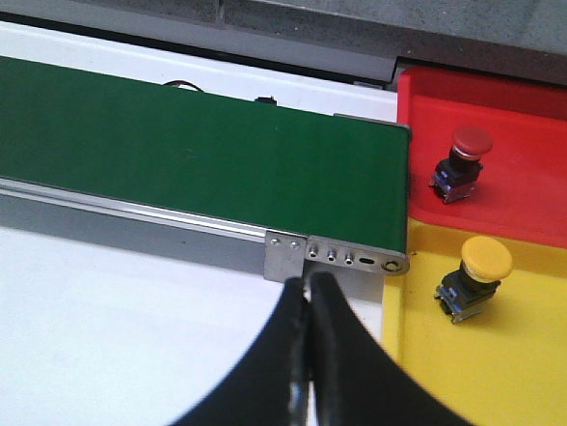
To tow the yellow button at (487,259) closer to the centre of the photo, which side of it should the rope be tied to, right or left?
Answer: Left.
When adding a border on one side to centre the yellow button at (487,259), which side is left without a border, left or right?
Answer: Left.
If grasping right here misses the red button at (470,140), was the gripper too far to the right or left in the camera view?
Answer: Left.
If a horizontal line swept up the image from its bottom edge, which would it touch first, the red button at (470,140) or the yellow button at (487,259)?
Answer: The yellow button.
